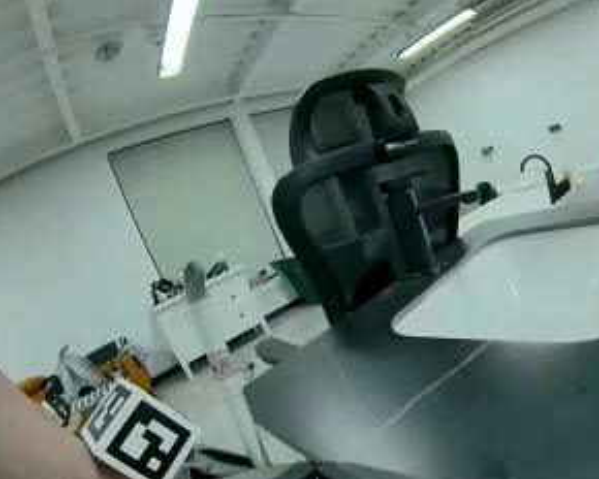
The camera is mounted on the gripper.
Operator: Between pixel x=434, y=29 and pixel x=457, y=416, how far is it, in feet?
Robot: roughly 14.7 feet
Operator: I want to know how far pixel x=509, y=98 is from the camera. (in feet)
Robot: roughly 12.8 feet
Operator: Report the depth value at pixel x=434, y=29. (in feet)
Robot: roughly 11.2 feet
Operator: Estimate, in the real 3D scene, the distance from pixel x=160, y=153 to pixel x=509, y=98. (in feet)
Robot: roughly 15.4 feet
